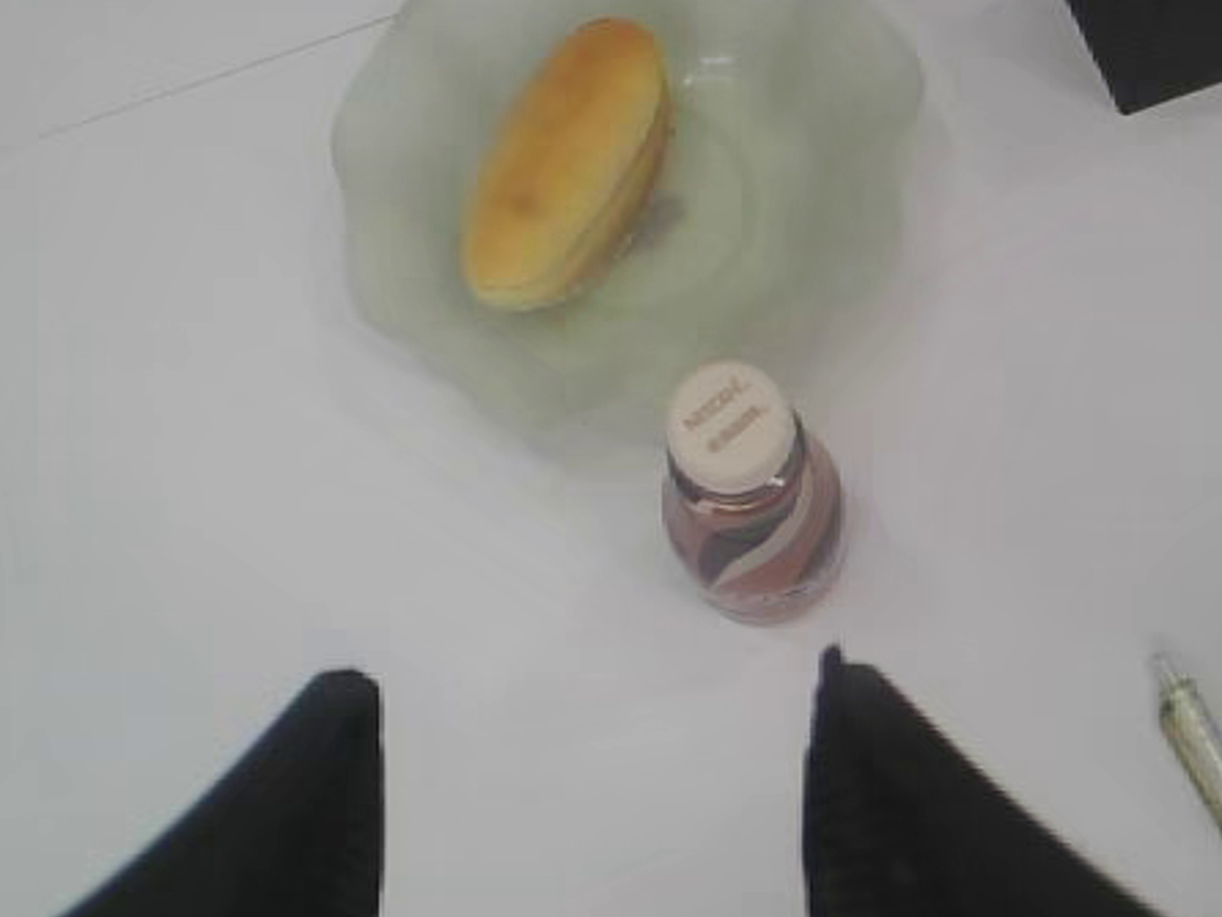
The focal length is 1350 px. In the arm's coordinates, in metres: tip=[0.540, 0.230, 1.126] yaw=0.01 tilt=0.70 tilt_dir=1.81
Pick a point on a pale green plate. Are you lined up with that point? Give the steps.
Pale green plate: pixel (794, 83)
Spot straight below the gripper: (776, 828)
Offset right in the picture ~ 0.019 m
Offset up in the picture ~ 0.274 m
Picture right, in the arm's axes = (cos(yaw), sin(yaw)) = (cos(0.01), sin(0.01)) = (1.000, 0.010)
Picture up, in the arm's axes = (-sin(yaw), cos(yaw)) = (-0.010, 1.000)
Move = offset right * picture right + offset up * picture up = 0.019 * (1.000, 0.010) + 0.274 * (-0.010, 1.000) = (0.016, 0.274) m
New position = tip + move = (0.540, 0.230) + (0.016, 0.274) = (0.556, 0.504) m
Distance to move = sqrt(0.016**2 + 0.274**2) = 0.274 m
Lined up (within 0.02 m)? 0.274 >= 0.02, so no
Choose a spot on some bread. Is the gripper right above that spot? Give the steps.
Bread: pixel (569, 171)
Spot straight below the gripper: (776, 828)
Offset right in the picture ~ -0.061 m
Offset up in the picture ~ 0.223 m
Picture right, in the arm's axes = (cos(yaw), sin(yaw)) = (cos(0.01), sin(0.01)) = (1.000, 0.010)
Picture up, in the arm's axes = (-sin(yaw), cos(yaw)) = (-0.010, 1.000)
Move = offset right * picture right + offset up * picture up = -0.061 * (1.000, 0.010) + 0.223 * (-0.010, 1.000) = (-0.063, 0.222) m
New position = tip + move = (0.540, 0.230) + (-0.063, 0.222) = (0.477, 0.452) m
Distance to move = sqrt((-0.063)**2 + 0.222**2) = 0.231 m
Lined up (within 0.02 m)? 0.231 >= 0.02, so no
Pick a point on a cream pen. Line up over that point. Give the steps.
Cream pen: pixel (1184, 720)
Spot straight below the gripper: (776, 828)
Offset right in the picture ~ 0.132 m
Offset up in the picture ~ 0.035 m
Picture right, in the arm's axes = (cos(yaw), sin(yaw)) = (cos(0.01), sin(0.01)) = (1.000, 0.010)
Picture up, in the arm's axes = (-sin(yaw), cos(yaw)) = (-0.010, 1.000)
Move = offset right * picture right + offset up * picture up = 0.132 * (1.000, 0.010) + 0.035 * (-0.010, 1.000) = (0.132, 0.036) m
New position = tip + move = (0.540, 0.230) + (0.132, 0.036) = (0.672, 0.266) m
Distance to move = sqrt(0.132**2 + 0.036**2) = 0.137 m
Lined up already (within 0.02 m)? 0.137 >= 0.02, so no
